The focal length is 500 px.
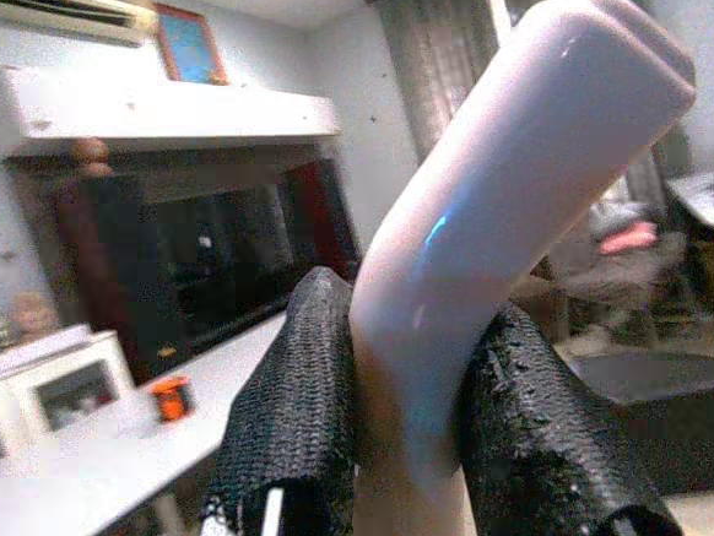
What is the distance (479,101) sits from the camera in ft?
0.229

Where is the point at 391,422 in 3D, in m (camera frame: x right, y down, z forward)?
(0.005, 0.023, 0.076)

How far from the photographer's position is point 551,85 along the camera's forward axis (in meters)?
0.064

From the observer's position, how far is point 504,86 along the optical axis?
0.219ft

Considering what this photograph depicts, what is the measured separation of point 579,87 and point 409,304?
1.42 inches

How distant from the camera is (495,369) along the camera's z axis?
0.223 ft

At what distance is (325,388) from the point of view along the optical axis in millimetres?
63

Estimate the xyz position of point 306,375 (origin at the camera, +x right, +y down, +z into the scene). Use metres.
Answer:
(-0.007, 0.014, 0.064)

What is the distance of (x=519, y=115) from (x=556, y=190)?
12 millimetres

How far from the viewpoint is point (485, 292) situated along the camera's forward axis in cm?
7.0

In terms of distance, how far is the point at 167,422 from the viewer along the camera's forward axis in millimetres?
1009

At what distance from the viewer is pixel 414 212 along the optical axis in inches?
2.82

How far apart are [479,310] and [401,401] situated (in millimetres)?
18

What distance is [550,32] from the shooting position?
6.4 centimetres

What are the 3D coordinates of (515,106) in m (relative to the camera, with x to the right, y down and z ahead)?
(0.021, -0.022, 0.066)

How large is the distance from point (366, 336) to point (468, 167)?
0.029 m
